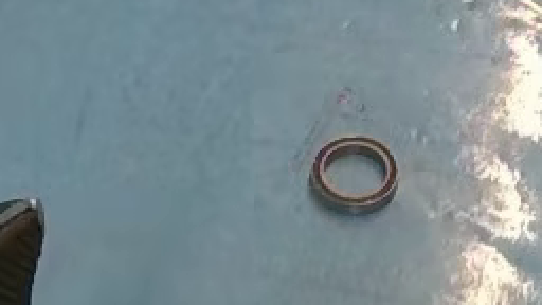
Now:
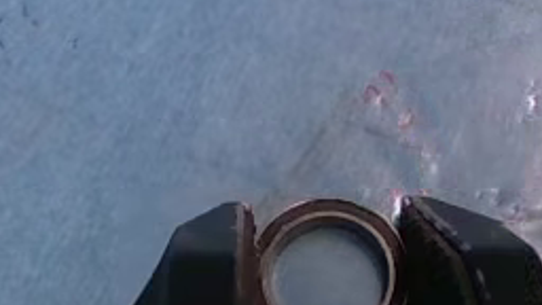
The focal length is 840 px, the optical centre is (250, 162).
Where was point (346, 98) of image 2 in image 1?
[329, 102]
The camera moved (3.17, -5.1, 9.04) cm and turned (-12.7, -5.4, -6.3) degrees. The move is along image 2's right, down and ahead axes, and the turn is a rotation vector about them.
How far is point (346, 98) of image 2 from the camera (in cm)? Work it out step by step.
Same point in image 1: (329, 102)
Lens distortion: small
Without the rotation = (329, 102) rotated by (12.7, 5.4, 6.3) degrees = (432, -79)
Shift in y = -79 - 98 = -177 px
Pixels from centre = -79 - 162 = -241 px
Depth = (focal length × move down - pixels from centre × move ahead) / shift = (840 × (-5.1) - (-241) × 9.04) / (-177) = (-4284 - (-2178.64)) / (-177) = -2105.36 / (-177) = 11.9 cm
